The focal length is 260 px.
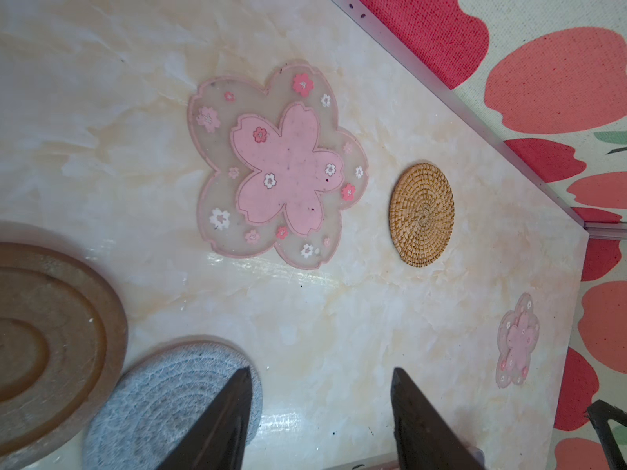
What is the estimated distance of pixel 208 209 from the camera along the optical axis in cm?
18.5

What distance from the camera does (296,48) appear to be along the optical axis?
206 mm

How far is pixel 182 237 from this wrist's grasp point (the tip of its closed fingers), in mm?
132

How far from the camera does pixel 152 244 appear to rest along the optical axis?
172mm

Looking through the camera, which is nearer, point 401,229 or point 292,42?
point 292,42

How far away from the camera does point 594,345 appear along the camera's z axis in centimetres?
59.9

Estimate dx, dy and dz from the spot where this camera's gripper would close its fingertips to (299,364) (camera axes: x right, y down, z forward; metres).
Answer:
(-0.014, 0.057, 0.139)

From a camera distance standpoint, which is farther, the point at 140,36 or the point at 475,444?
the point at 475,444

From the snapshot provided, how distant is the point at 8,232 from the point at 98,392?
95 mm

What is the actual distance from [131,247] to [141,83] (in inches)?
3.70

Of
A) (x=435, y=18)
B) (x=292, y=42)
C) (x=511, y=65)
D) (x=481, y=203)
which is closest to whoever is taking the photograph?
(x=292, y=42)

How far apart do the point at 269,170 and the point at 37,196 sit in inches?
5.13

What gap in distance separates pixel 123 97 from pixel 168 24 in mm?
52

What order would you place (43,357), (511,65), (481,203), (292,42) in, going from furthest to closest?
1. (481,203)
2. (511,65)
3. (292,42)
4. (43,357)

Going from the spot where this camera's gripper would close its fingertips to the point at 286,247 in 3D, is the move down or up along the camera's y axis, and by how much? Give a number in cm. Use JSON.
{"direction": "up", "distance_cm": 4.0}

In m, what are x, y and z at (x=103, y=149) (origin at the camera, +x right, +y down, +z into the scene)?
(-0.121, -0.047, 0.155)

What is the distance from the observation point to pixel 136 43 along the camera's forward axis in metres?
0.16

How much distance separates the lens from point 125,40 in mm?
155

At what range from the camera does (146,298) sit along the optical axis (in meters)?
0.17

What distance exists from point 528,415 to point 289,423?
1.774 feet

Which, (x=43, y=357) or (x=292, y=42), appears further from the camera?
(x=292, y=42)

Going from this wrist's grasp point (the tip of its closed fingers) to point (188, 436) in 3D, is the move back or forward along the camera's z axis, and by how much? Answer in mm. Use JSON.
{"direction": "back", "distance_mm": 30}

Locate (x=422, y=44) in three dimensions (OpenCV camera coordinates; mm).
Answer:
(122, -199, 285)

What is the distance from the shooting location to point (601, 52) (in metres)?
0.24

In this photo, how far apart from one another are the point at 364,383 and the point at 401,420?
0.715 feet

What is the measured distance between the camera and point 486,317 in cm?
39.1

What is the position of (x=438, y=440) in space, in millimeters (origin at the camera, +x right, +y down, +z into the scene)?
(29, 45, 61)
